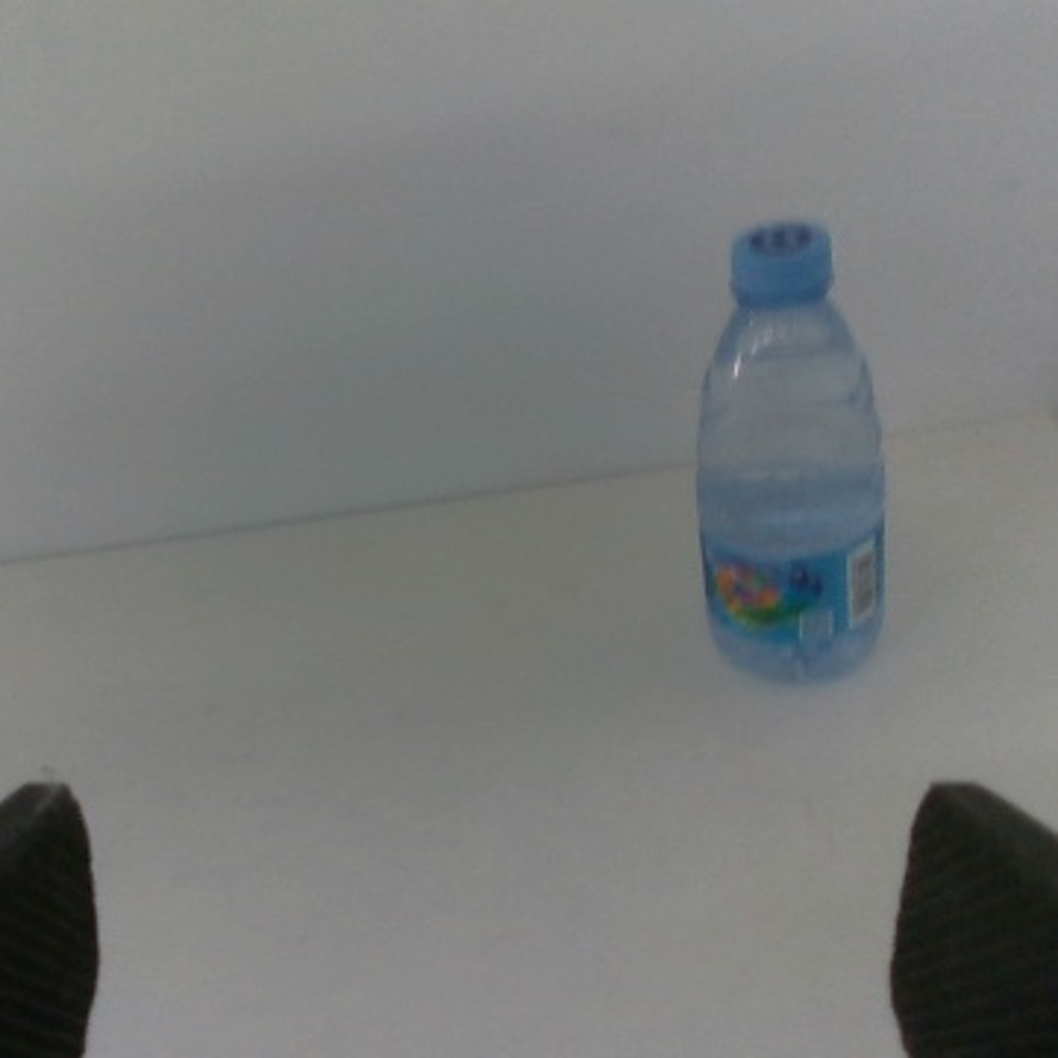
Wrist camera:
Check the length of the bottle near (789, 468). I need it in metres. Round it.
0.17 metres
